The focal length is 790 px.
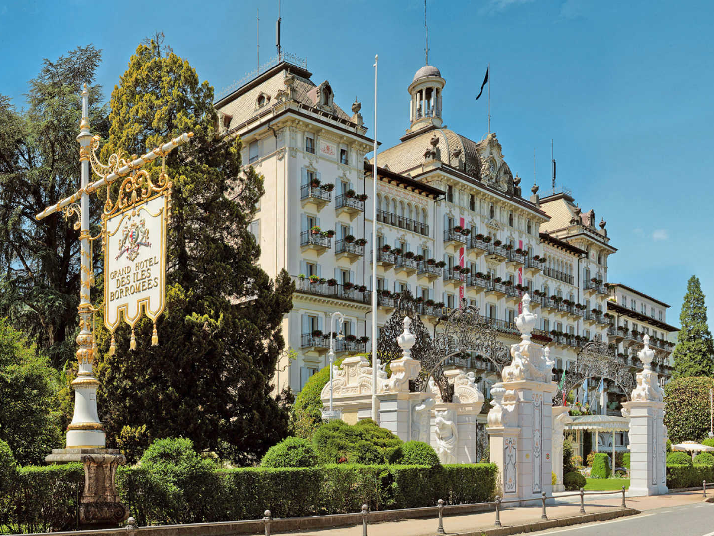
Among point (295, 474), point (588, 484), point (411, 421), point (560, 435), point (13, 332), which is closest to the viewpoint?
point (295, 474)

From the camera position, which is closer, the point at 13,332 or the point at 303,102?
the point at 13,332

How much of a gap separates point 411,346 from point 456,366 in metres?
30.9

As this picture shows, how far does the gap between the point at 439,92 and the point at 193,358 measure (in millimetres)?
47743

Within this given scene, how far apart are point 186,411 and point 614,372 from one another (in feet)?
84.9

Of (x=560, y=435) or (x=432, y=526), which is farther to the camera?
(x=560, y=435)

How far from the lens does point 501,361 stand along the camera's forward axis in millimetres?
30517

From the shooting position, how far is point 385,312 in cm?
5327

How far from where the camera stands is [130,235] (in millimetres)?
14887

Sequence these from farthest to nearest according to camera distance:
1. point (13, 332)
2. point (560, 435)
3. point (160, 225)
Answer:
point (560, 435) → point (13, 332) → point (160, 225)

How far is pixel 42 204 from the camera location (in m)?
34.6

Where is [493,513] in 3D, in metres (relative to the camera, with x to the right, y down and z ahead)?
(3.76, 6.75, 21.59)

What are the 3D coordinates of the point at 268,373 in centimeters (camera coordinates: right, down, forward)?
(-268, 320, 2382)

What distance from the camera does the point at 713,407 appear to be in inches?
2102

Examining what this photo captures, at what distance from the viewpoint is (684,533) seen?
694 inches

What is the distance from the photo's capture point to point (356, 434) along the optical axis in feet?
70.2

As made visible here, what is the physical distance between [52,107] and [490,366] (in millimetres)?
38746

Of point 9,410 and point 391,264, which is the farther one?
point 391,264

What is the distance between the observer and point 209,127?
2491 centimetres

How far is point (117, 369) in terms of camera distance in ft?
72.2

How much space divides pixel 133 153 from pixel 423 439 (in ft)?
41.1

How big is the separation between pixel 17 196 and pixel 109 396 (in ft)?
53.8

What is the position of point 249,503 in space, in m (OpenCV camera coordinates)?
(-2.26, 4.94, 16.50)
